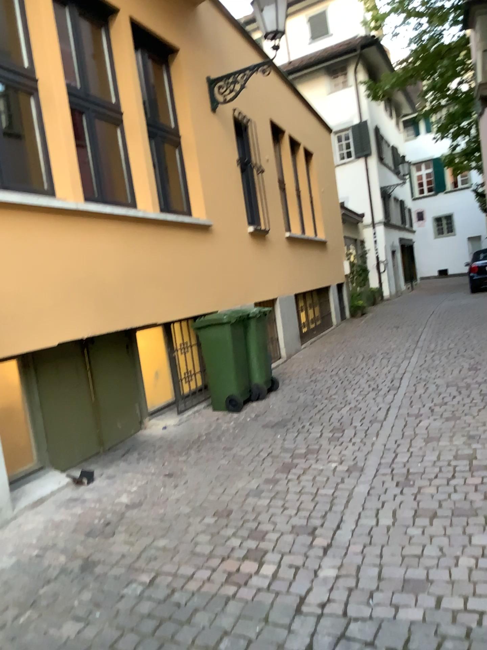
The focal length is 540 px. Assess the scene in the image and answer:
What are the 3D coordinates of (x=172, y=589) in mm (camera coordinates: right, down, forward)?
(-316, 1226, 2438)

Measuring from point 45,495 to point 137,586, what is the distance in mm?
1495

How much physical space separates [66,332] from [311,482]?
2.11 meters

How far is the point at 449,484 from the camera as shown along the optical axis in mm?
3139

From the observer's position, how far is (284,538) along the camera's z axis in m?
2.80

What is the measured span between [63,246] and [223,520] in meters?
2.38

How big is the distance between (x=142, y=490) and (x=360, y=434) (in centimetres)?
177

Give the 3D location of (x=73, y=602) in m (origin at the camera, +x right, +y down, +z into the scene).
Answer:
(-0.75, 1.26, 2.40)

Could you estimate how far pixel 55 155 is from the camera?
14.4 ft

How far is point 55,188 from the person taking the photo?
4.37 meters

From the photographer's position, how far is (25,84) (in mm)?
4199

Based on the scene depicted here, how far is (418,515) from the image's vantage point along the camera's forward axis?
2838mm

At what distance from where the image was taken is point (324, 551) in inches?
104

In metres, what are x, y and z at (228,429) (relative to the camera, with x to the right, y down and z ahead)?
(-0.13, 1.00, 4.86)

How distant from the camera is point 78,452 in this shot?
450 centimetres

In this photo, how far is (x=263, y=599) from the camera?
2.30 metres

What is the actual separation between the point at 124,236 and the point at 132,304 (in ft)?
2.04

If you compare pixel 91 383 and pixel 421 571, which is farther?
pixel 91 383

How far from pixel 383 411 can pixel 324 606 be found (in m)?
2.79
